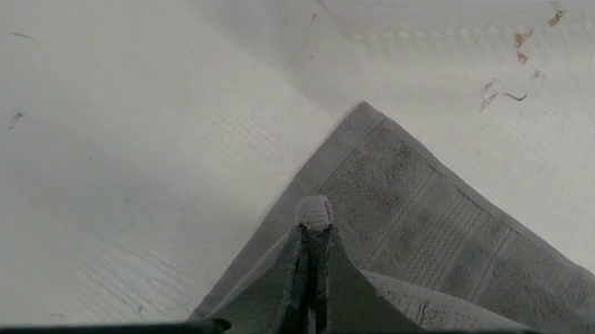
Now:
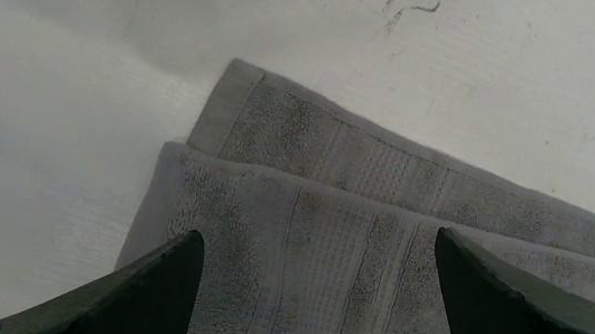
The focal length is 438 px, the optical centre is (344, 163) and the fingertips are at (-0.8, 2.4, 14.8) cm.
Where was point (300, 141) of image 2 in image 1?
[400, 176]
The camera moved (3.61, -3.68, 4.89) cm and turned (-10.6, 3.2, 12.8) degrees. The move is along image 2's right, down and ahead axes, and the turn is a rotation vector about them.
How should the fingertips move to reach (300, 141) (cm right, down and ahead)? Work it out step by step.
Match in image 1: (400, 176)
Lens distortion: small
With the camera's turn undone = (400, 176) rotated by (10.6, -3.2, -12.8) degrees = (368, 85)
Disparity in x = 368 − 300 = 68 px
Pixels from centre = 368 − 344 = 24 px
Depth = (focal length × move right − pixels from centre × move ahead) ÷ disparity = (438 × 3.61 − 24 × 4.89) ÷ 68 = (1581.18 − 117.36) ÷ 68 = 1463.82 ÷ 68 = 21.5 cm
Right of the camera = (x − centre x) × depth ÷ focal length = (300 − 344) × 21.5 ÷ 438 = -2.2 cm
Down from the camera = (y − centre y) × depth ÷ focal length = (141 − 163) × 21.5 ÷ 438 = -1.1 cm
Offset = (right, down, depth) − fingertips = (-2.2, -1.1, 21.5) − (-0.8, 2.4, 14.8) = (-1.4, -3.5, 6.7) cm
Would closing now pinch that exact spot? no
